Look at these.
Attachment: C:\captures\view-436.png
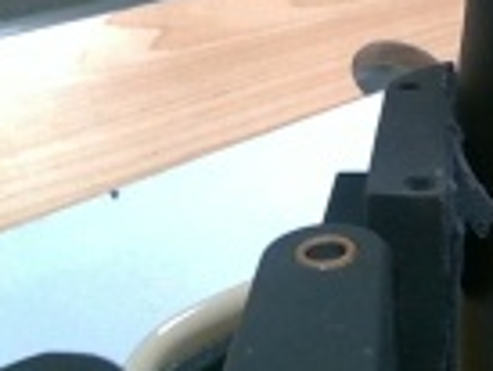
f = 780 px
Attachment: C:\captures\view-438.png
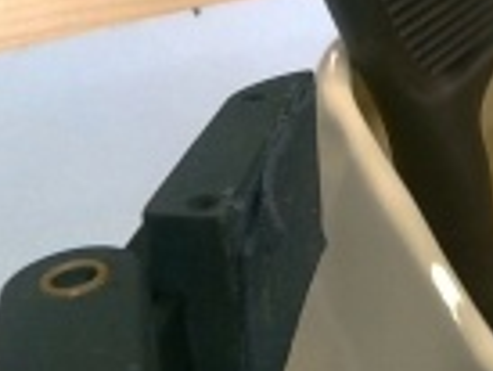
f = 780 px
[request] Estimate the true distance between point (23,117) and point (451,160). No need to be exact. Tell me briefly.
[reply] It's about 15 centimetres.
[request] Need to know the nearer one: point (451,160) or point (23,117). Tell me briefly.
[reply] The closer one is point (451,160).
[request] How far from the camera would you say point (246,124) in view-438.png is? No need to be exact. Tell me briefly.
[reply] I'd say 9 centimetres.
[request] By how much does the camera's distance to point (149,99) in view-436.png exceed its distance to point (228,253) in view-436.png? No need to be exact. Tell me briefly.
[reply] About 7 centimetres.
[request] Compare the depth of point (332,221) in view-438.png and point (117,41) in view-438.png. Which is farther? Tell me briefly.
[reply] Point (117,41) in view-438.png is more distant.
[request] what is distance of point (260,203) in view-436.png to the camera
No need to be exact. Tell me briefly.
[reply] Approximately 28 centimetres.
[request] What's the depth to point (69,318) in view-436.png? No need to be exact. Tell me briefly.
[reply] 25 centimetres from the camera.
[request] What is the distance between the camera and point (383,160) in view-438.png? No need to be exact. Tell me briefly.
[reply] 12 centimetres, roughly.
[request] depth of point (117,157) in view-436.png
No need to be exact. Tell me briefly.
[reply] Approximately 31 centimetres.
